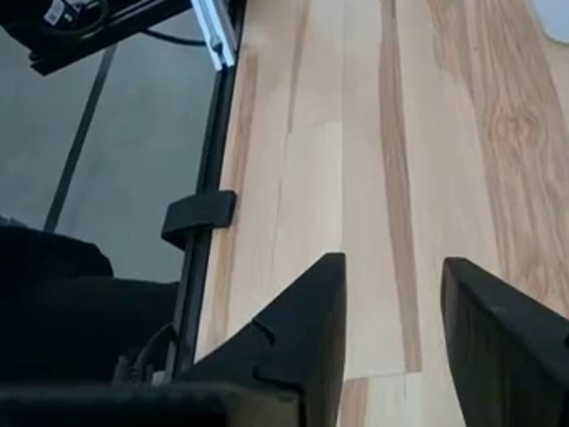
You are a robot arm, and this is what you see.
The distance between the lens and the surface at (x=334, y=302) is 3.3in.
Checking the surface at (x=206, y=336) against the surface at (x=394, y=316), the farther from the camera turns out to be the surface at (x=206, y=336).
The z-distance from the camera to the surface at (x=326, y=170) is 13.6in.
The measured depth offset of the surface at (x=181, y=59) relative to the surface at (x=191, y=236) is 66.7in.
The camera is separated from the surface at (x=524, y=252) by 10.0in.
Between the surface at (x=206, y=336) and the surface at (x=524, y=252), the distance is 7.5in.
